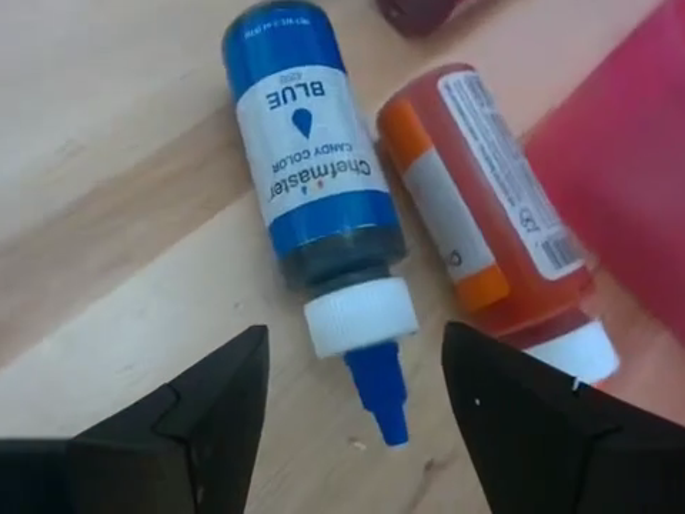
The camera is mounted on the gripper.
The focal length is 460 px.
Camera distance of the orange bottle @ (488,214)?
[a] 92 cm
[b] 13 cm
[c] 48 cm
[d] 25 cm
[b]
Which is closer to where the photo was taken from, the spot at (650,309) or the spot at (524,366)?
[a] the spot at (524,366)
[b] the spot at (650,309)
[a]
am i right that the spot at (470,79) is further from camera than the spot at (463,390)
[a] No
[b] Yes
[b]
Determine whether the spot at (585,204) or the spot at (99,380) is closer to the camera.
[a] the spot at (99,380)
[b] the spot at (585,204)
[a]
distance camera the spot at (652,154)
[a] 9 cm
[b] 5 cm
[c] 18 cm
[c]
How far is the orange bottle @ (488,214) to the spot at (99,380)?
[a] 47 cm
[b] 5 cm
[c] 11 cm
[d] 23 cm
[c]
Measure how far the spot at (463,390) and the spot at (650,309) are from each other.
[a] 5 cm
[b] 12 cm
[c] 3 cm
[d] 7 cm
[b]
